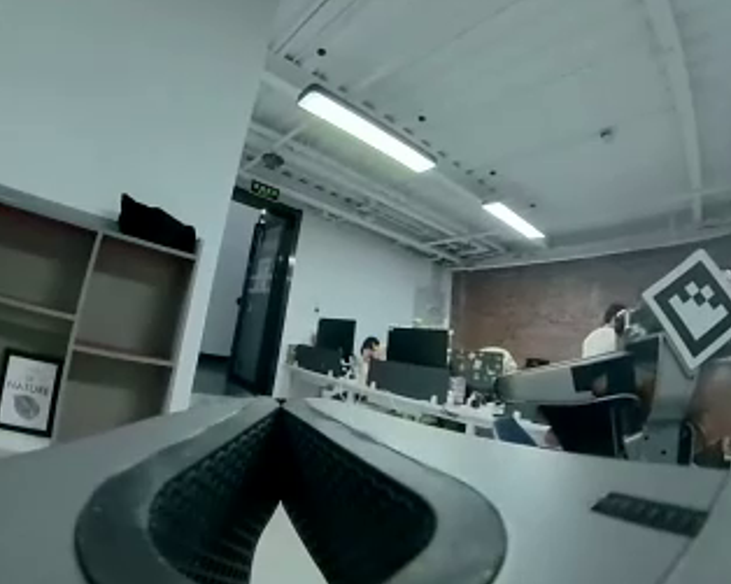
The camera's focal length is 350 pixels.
Ranking point (380,254) and point (240,292) by depth, the farther comes out as point (380,254).
Ranking point (82,87) and point (268,219) by depth, the farther comes out as point (268,219).
Ranking point (222,315) and point (36,238) by depth, the farther comes out as point (222,315).
